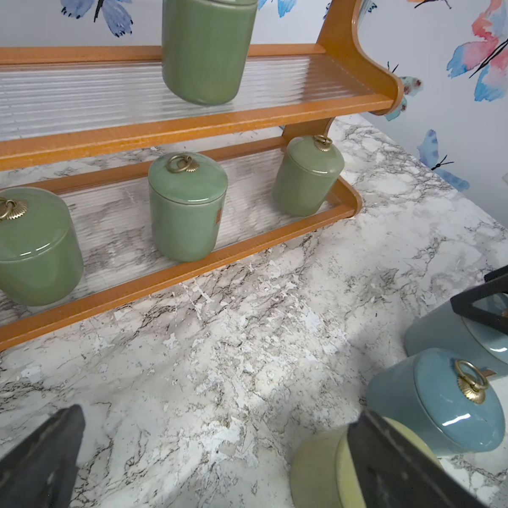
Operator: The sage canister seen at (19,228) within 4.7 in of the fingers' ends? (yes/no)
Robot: No.
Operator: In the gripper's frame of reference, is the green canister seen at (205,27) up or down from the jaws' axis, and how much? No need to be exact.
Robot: Up: 5 in.
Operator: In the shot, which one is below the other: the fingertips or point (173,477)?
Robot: Point (173,477).
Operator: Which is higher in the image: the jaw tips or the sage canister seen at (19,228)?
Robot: The sage canister seen at (19,228).
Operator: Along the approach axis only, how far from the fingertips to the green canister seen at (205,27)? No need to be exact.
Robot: 8 in.
